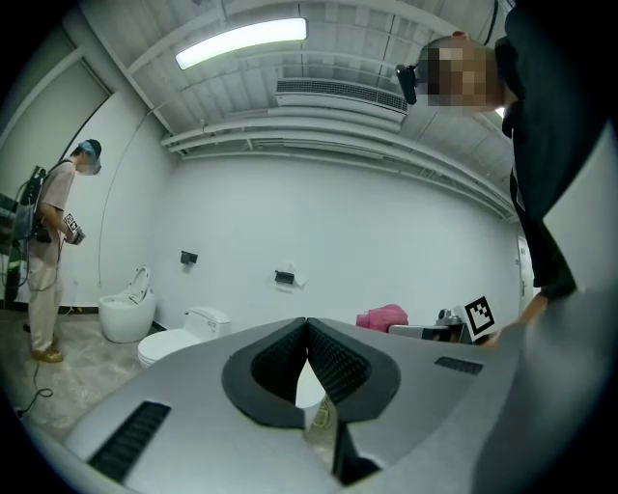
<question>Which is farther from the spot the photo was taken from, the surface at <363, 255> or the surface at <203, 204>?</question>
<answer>the surface at <203, 204></answer>
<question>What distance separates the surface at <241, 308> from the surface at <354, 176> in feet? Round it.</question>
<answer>6 ft</answer>
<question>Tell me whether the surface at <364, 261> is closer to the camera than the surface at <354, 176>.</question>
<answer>yes</answer>
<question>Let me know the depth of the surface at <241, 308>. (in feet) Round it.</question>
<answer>4 ft</answer>
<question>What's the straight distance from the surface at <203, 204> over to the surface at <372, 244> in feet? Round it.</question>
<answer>7 ft</answer>
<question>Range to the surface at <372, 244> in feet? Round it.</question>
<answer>4 ft</answer>
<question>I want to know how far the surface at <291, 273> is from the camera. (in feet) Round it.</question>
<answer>4 ft</answer>
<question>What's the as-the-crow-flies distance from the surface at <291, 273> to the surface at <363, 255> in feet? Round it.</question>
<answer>2 ft</answer>
